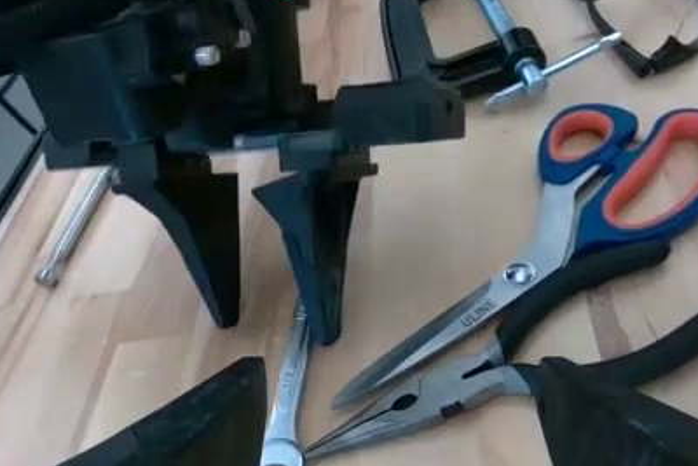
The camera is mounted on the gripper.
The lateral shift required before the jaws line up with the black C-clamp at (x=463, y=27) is 6.0 cm right.
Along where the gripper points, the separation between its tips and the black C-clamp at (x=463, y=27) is 29.5 cm.
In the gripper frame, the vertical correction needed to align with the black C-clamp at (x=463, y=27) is 8.0 cm up.
